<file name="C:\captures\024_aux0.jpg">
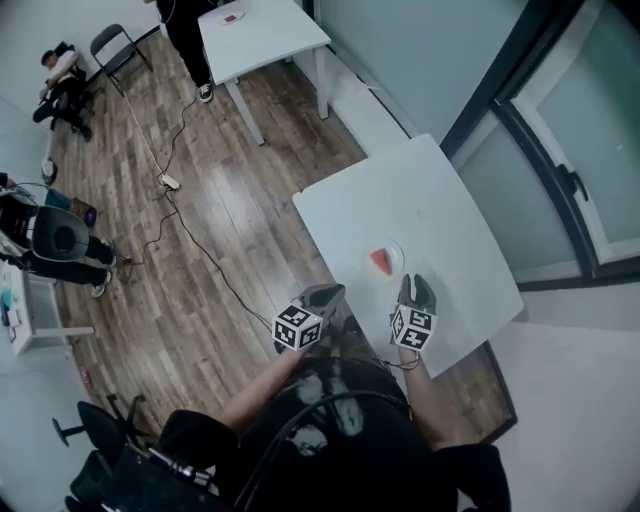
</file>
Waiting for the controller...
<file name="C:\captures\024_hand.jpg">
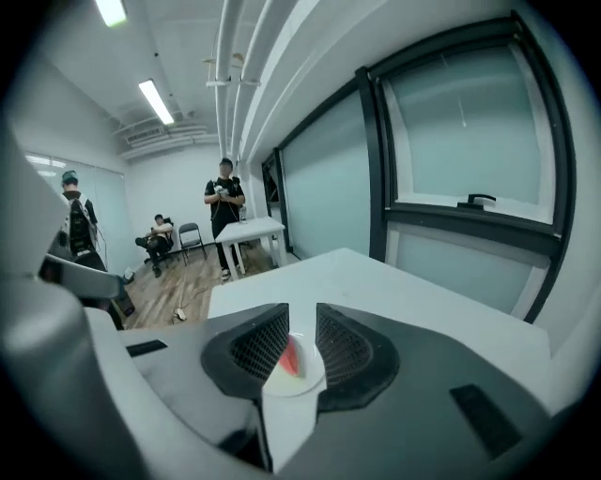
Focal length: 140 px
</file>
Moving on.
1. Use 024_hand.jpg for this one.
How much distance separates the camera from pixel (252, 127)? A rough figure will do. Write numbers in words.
one hundred fifty-two centimetres
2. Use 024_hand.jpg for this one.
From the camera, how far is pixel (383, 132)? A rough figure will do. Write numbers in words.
fifty-nine centimetres
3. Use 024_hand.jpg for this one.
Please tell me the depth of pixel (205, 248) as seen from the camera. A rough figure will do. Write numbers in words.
three hundred sixteen centimetres
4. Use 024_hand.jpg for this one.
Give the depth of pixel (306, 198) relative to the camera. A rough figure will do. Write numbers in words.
one hundred sixty centimetres
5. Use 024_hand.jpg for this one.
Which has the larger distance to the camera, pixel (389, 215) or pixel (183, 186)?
pixel (183, 186)
